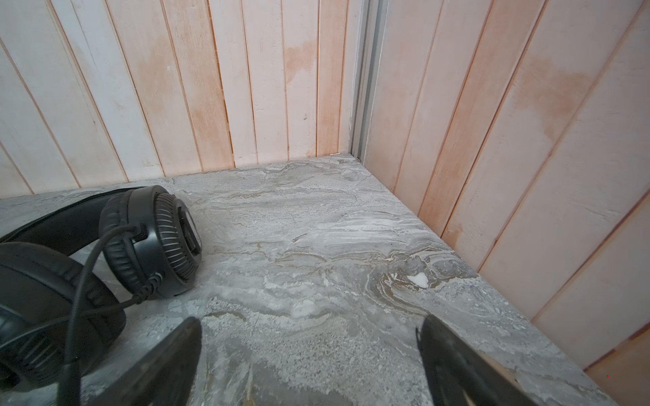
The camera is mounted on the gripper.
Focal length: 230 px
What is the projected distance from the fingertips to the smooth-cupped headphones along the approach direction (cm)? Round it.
8
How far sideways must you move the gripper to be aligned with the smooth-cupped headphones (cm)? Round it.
12 left
